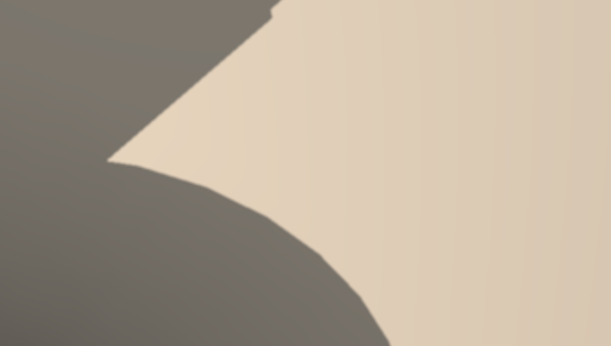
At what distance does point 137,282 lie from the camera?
0.492ft

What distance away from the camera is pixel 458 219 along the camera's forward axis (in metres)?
0.15

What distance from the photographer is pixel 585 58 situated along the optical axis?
0.14 metres

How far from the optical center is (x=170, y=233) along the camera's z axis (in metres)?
0.15

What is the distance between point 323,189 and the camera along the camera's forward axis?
144 millimetres

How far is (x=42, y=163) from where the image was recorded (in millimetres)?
140

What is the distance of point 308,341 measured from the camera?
157 mm
